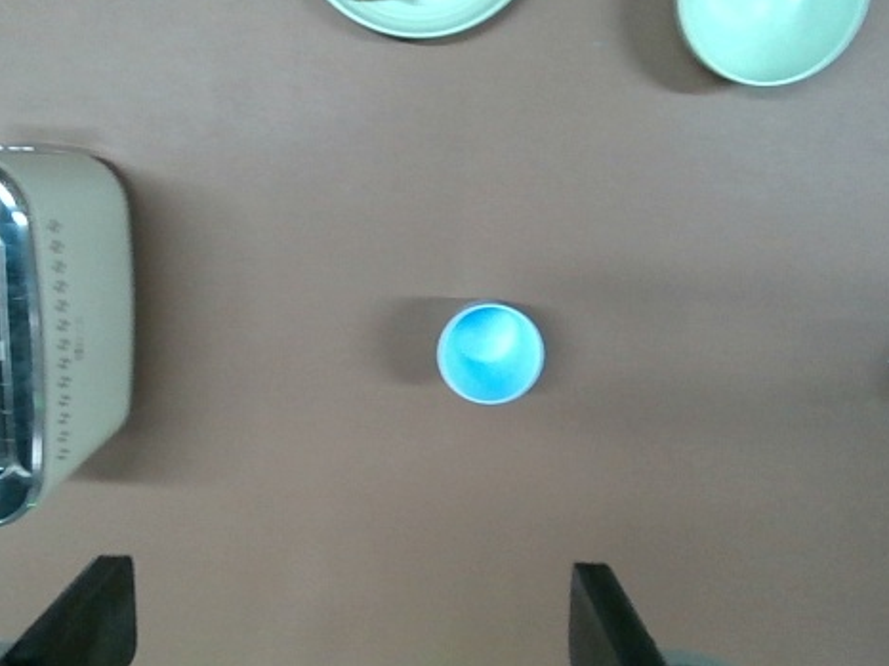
Query: To centre the toaster in the next shot, should the wrist yaw left or right?
a: left
b: right
Result: a: left
Query: After a quarter turn clockwise, is the blue cup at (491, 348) below or above the toaster?
a: below
b: above
Result: a: below
